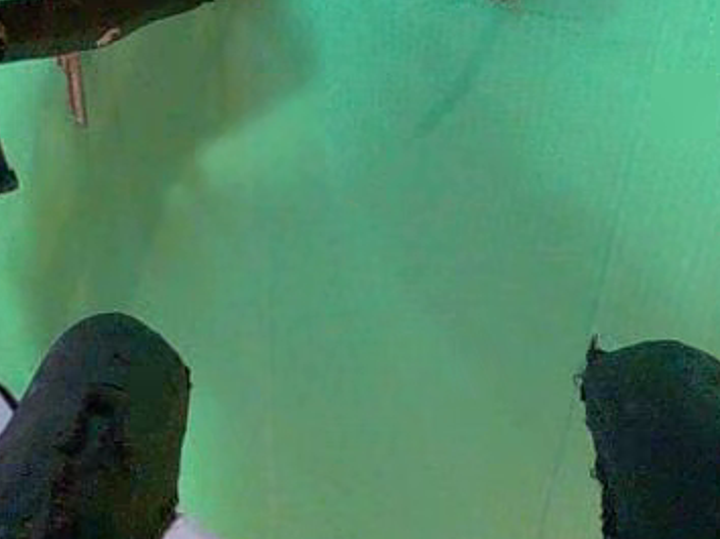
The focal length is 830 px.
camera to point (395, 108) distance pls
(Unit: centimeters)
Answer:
23.8cm
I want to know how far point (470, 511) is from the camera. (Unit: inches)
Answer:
11.1in
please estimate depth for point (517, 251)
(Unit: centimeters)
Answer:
23.1cm
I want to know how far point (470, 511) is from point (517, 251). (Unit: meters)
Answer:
0.102m
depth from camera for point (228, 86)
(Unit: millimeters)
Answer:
273mm
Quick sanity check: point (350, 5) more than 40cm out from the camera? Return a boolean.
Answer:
false
